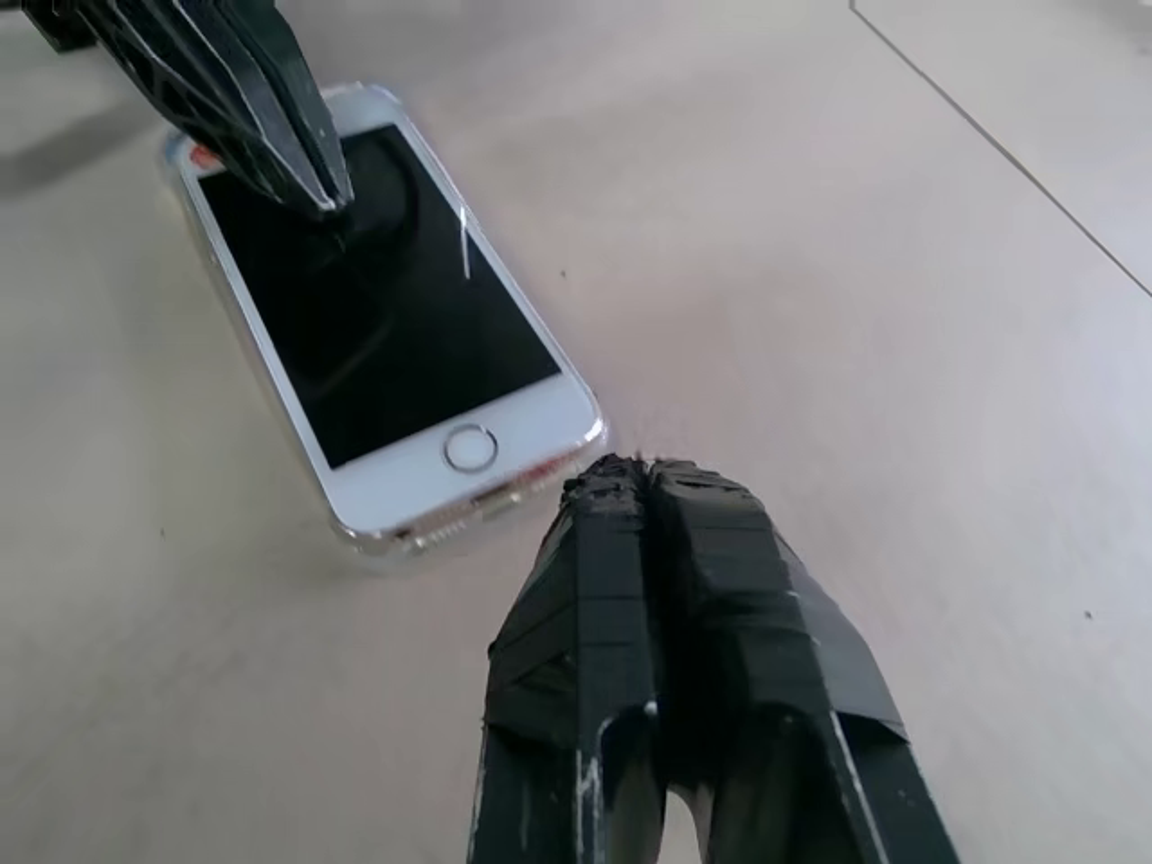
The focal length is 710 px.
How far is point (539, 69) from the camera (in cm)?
19.3
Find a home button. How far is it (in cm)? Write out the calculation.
Position in the image: (470, 449)
Edge pixels: (443, 449), (497, 449)
Size in pixels = 497 - 443 = 54 px
Real size ~ 1.1 cm
Distance = focal length * real size / size in pixels = 710 * 1.1 / 54 = 14.5 cm
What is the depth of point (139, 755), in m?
0.12
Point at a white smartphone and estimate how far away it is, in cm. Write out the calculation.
Position in the image: (434, 404)
Edge pixels: (257, 364), (491, 249)
Size in pixels = sqrt((491 - 257)**2 + (364 - 249)**2) = 261 px
Real size ~ 5.8 cm
Distance = focal length * real size / size in pixels = 710 * 5.8 / 261 = 15.8 cm
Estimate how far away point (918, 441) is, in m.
0.16
